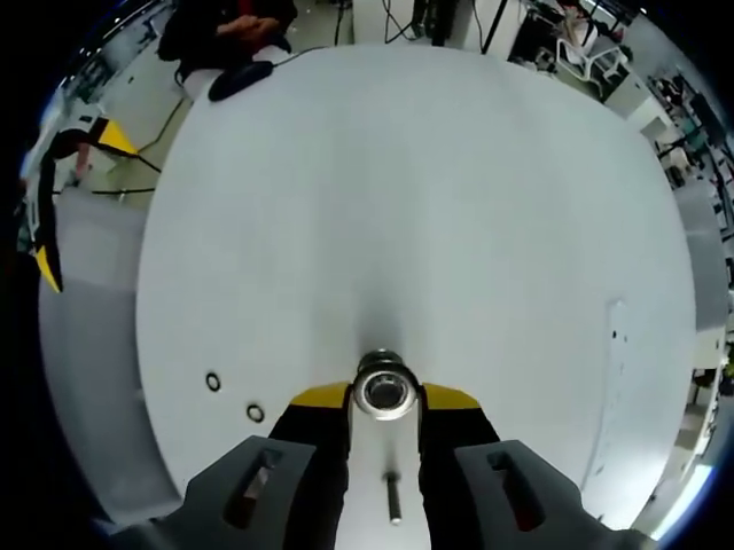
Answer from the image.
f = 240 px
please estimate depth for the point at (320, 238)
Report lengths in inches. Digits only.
7.9
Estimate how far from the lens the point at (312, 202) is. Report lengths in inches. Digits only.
8.1
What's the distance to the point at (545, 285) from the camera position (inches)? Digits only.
7.7
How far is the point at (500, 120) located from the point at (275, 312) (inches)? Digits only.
13.1
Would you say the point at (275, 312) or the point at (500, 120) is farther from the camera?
point at (500, 120)
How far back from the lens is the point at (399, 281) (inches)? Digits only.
7.7
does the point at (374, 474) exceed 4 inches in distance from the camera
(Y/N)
Y
